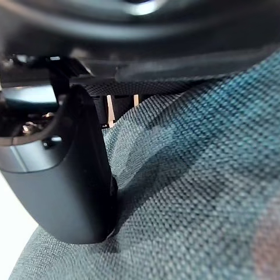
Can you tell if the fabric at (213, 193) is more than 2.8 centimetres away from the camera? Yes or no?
Yes

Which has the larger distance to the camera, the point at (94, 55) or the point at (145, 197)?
The point at (145, 197)

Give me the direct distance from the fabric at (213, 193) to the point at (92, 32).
5.7 centimetres

